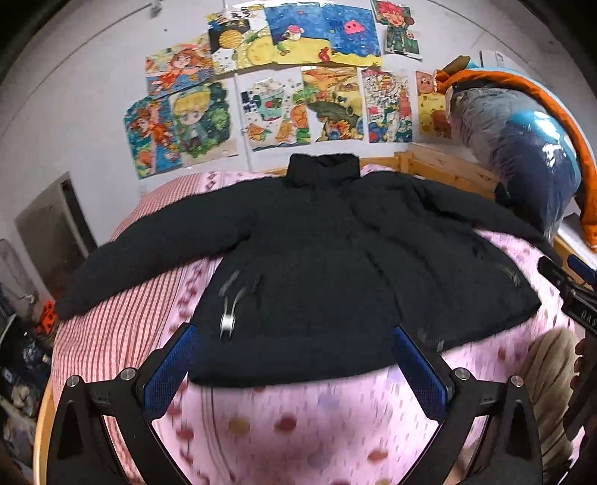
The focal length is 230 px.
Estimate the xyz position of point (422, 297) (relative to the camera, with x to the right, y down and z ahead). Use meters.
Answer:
(0.151, 0.047, 0.243)

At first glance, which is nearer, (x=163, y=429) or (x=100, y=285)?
(x=163, y=429)

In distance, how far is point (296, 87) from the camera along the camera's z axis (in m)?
0.764

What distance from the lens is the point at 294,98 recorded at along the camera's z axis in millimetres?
792

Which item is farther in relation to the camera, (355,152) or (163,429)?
(355,152)

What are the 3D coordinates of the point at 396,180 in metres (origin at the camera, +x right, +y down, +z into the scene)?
(0.281, -0.218, 0.579)

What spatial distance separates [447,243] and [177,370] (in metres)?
0.329

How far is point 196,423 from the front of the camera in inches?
6.13

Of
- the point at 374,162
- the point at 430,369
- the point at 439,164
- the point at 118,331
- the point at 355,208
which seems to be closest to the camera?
the point at 430,369

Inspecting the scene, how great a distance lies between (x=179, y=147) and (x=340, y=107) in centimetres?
71.6

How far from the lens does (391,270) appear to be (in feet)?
0.840

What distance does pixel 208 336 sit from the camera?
20.6 centimetres

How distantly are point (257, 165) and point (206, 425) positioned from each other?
957mm

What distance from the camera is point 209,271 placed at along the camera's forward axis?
365mm

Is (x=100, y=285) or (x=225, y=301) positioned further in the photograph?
(x=100, y=285)

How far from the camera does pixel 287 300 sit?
0.239 meters

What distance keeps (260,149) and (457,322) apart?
93.2cm

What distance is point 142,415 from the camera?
0.147 feet

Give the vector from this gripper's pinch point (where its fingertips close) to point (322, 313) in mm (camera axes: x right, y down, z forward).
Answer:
(26, 21, 95)

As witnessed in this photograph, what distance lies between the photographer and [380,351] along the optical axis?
19.7 cm

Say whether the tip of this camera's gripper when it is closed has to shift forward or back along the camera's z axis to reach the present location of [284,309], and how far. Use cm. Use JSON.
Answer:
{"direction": "forward", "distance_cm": 10.1}

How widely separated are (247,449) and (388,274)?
9.25 inches

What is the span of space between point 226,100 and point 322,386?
0.998 metres

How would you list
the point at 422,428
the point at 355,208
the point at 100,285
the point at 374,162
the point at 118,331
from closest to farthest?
the point at 422,428 < the point at 118,331 < the point at 100,285 < the point at 355,208 < the point at 374,162

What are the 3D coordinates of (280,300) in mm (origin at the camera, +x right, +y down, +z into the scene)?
(-16, 45, 240)

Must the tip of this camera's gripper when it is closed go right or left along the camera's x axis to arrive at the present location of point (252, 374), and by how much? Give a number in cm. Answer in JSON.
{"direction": "left", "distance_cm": 4.0}

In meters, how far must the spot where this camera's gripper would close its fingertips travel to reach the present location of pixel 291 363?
0.090
